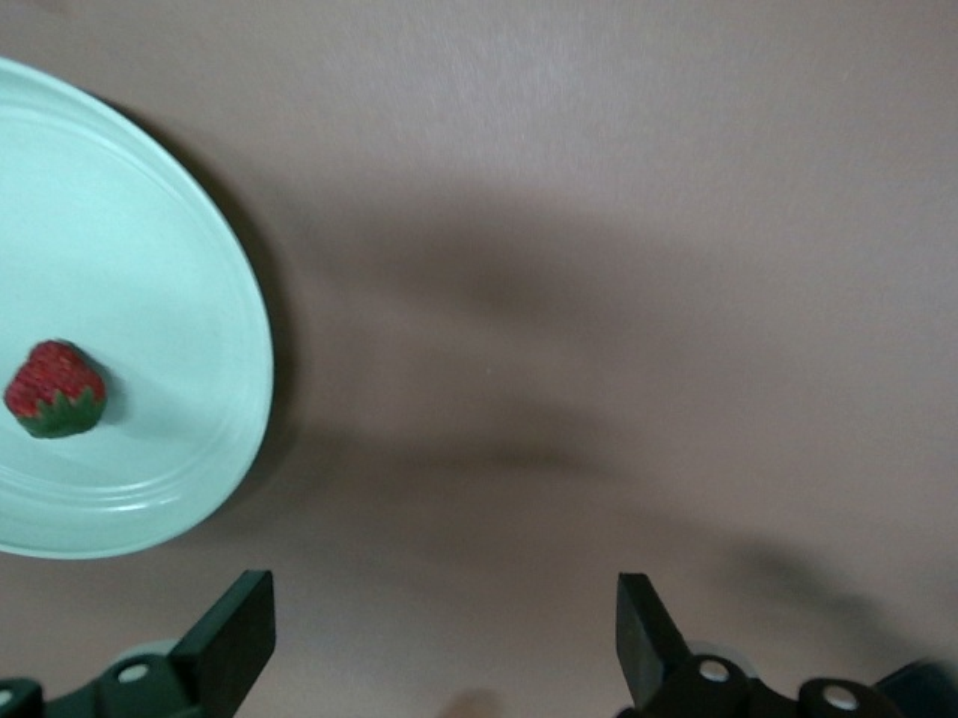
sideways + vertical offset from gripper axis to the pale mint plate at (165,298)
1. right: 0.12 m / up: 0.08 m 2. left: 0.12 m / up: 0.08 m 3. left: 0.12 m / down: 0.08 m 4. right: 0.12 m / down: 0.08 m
2
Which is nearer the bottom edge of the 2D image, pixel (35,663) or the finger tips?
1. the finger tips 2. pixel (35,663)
2
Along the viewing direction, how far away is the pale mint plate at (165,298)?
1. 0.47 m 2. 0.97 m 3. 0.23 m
3
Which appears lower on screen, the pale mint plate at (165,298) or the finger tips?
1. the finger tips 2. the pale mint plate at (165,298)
1
